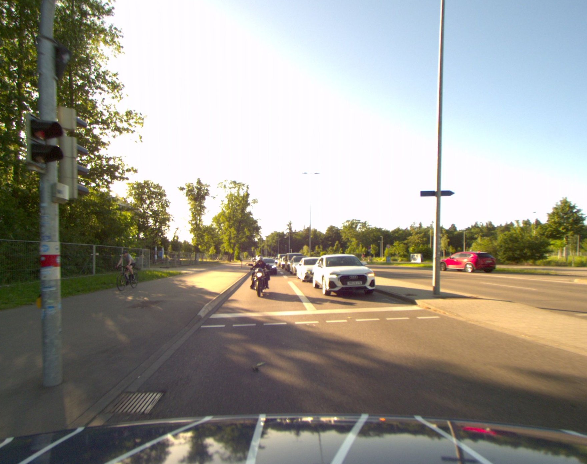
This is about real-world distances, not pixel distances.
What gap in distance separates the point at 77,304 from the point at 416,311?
403 inches

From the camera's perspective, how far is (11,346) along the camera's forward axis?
476 centimetres

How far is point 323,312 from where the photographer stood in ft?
28.1

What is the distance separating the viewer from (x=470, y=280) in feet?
58.3

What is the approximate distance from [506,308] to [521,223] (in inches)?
1284

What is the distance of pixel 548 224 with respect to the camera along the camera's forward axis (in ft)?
107

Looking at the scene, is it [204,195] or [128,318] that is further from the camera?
[204,195]

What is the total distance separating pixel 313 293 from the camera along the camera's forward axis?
501 inches

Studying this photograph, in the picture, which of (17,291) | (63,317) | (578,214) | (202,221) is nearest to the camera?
(63,317)

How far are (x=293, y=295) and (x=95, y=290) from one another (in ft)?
26.9

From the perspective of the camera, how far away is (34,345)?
496 cm

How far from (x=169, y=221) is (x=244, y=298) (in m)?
70.7

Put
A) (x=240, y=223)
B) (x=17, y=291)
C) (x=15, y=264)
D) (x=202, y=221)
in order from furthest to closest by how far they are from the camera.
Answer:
(x=240, y=223)
(x=202, y=221)
(x=15, y=264)
(x=17, y=291)

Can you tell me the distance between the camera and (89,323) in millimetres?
6647

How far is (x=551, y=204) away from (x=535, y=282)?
21460 mm

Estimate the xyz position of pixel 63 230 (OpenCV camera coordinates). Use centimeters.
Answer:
(-1306, -9, 1596)

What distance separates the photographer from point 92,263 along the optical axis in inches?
720

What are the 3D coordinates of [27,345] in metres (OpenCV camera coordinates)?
(-4.88, 2.06, 4.88)

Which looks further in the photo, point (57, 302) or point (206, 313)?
point (57, 302)

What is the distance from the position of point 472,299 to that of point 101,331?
10.6m

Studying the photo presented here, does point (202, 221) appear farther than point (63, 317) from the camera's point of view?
Yes

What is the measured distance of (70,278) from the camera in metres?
15.8

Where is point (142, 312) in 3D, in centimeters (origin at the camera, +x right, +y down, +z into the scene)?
(-428, 224, 792)
